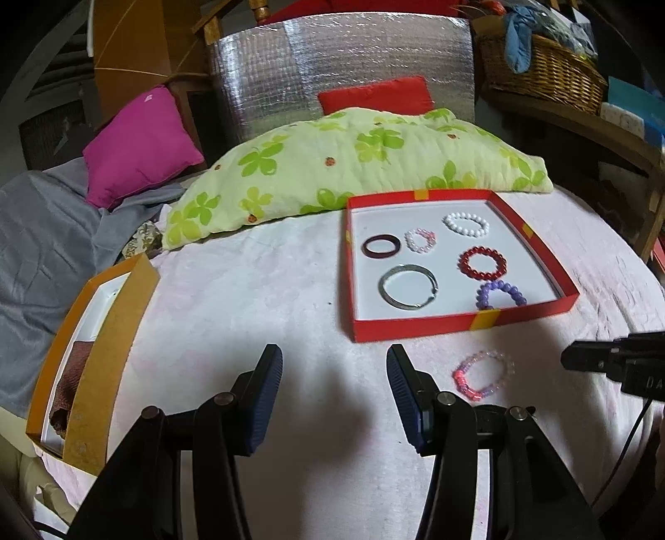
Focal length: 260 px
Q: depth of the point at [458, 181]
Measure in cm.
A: ~41.7 centimeters
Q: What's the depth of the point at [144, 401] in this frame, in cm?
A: ~21.0 centimeters
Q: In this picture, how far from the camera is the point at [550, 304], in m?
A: ~0.192 meters
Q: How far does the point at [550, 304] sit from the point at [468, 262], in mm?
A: ~118 millimeters
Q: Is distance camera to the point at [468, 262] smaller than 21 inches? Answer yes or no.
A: yes
